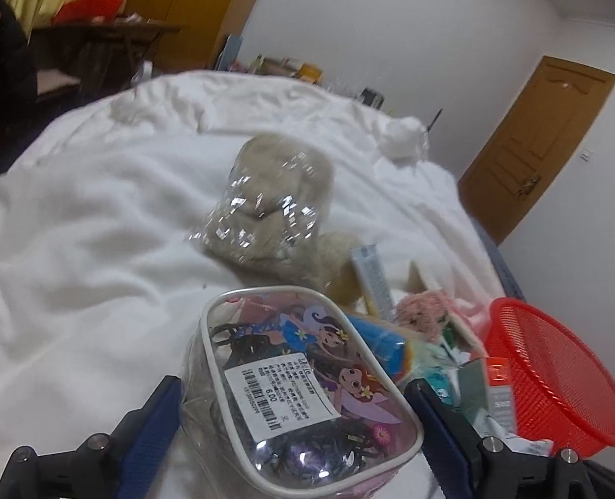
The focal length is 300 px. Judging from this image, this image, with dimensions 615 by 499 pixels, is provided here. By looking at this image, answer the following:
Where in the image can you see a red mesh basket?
[555, 376]

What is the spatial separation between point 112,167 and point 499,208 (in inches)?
93.68

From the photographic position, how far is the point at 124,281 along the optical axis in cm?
15.8

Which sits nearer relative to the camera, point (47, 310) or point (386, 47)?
point (47, 310)

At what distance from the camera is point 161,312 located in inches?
6.26

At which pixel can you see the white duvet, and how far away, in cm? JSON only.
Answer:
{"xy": [53, 278], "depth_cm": 13.0}

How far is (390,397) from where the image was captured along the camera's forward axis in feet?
0.293

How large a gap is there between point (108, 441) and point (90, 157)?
204 mm

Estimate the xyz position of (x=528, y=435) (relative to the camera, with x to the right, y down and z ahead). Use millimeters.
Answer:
(271, 205, 236)

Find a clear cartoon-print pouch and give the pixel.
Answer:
(299, 396)

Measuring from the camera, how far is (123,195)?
17.7 centimetres

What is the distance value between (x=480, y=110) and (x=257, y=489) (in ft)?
9.480

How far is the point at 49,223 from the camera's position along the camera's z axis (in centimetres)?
14.7

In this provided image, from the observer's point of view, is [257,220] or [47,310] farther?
[257,220]

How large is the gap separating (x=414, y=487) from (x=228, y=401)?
0.441 ft

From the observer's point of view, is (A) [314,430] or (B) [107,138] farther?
(B) [107,138]

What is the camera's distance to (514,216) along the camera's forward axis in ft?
5.745

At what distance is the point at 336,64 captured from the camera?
6.840 ft

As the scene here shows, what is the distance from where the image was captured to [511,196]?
6.029 feet

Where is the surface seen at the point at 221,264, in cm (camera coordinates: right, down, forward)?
(-5.9, 0.9, 20.3)
